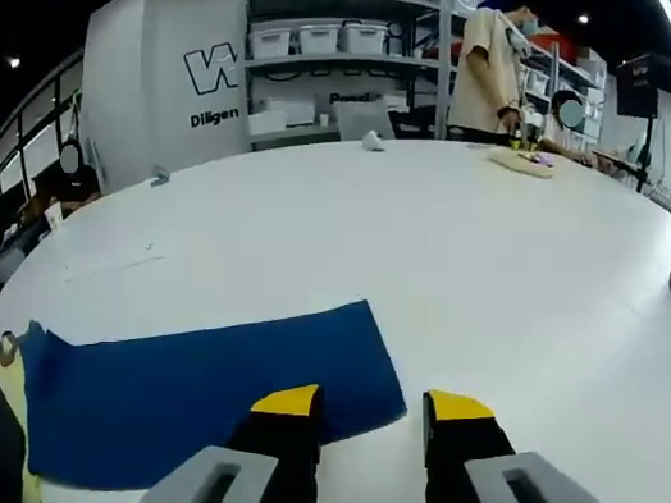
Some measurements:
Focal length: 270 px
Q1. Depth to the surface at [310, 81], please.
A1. Approximately 2084 mm.

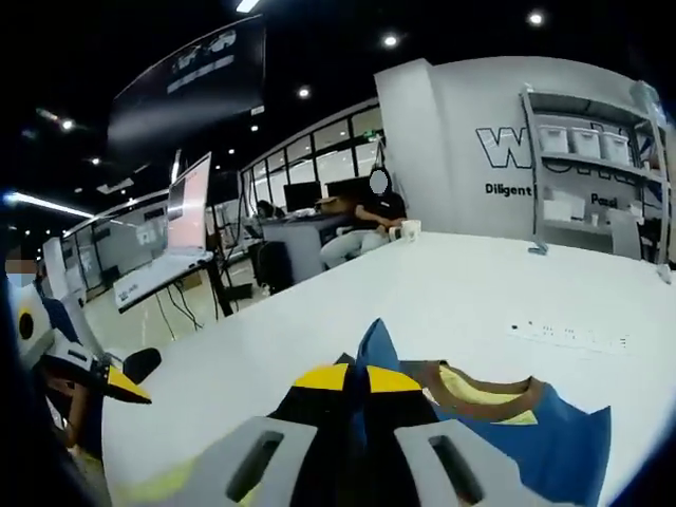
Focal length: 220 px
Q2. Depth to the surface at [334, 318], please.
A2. Approximately 390 mm.

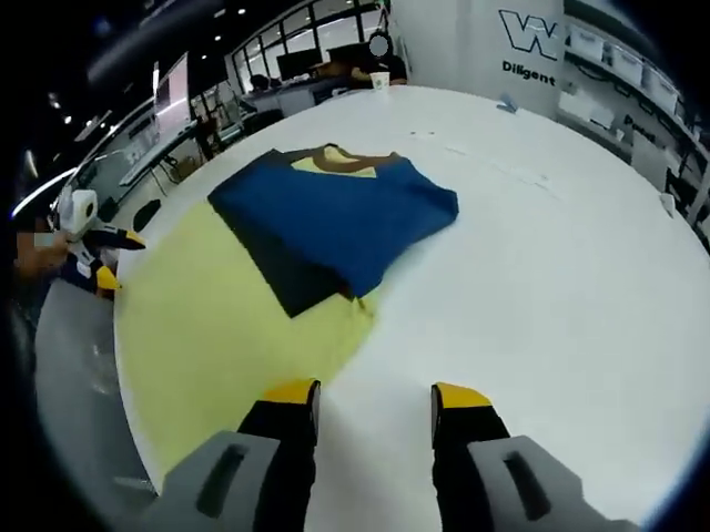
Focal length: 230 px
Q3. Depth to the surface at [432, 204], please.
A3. Approximately 213 mm.

